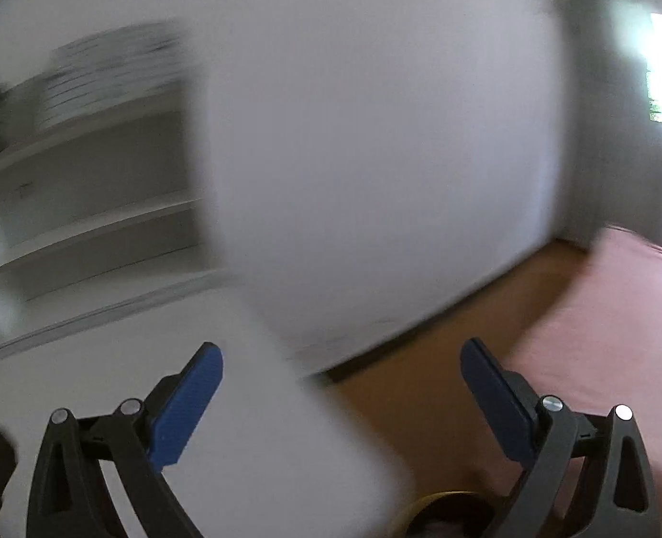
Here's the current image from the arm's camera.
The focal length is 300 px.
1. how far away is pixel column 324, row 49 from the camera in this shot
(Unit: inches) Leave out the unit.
22.6
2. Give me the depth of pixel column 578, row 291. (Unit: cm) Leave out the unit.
71.0
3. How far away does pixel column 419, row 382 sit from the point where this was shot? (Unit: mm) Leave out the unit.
1006
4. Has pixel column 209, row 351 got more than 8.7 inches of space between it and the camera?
no
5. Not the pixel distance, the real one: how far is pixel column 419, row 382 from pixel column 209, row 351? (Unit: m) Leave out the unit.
1.052
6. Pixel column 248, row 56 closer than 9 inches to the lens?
no
